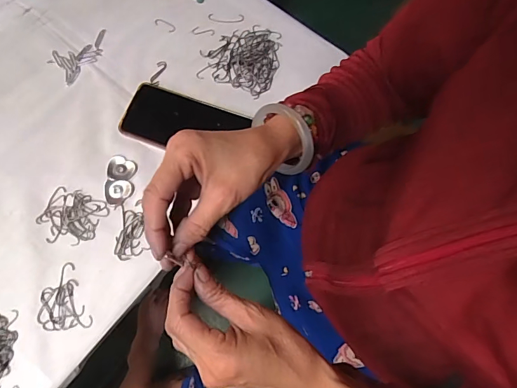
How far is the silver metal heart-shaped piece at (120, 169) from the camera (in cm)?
48.8
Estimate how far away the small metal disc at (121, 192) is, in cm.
48.1
